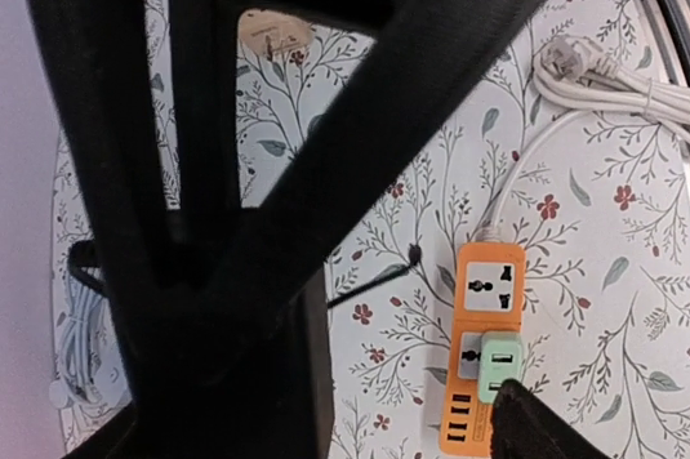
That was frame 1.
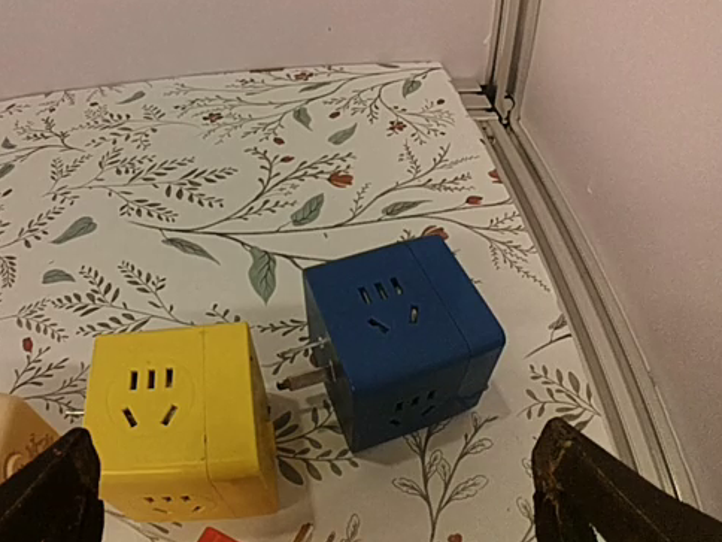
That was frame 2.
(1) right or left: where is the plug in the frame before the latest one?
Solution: right
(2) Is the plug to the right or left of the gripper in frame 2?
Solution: left
